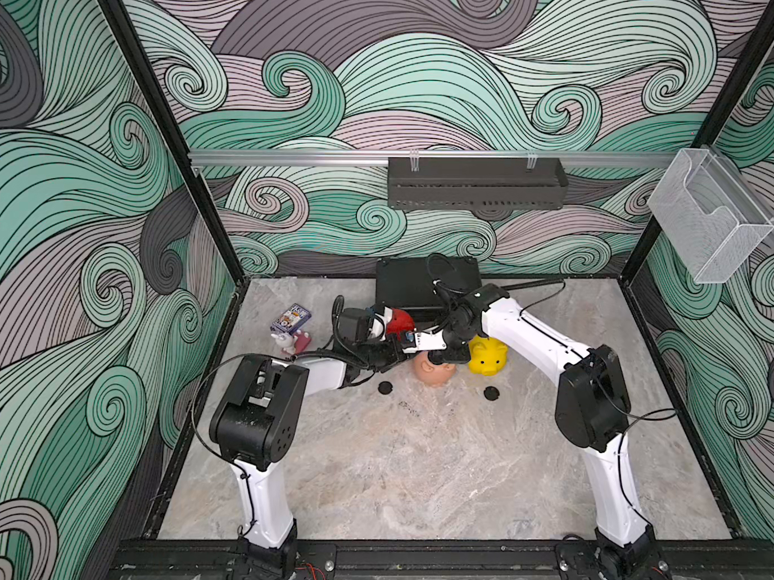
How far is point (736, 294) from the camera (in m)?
0.864
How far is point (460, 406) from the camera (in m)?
0.966
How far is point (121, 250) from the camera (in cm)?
78.7
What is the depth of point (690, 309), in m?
1.012
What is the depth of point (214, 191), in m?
1.060
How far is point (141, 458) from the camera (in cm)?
83.9
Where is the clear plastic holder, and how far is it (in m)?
(695, 206), 0.841 m
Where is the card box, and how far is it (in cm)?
(290, 321), 110.5 cm
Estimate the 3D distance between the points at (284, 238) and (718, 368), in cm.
113.2
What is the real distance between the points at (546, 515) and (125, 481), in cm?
82.7
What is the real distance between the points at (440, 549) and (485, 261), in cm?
78.3
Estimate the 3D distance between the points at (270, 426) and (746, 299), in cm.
93.8
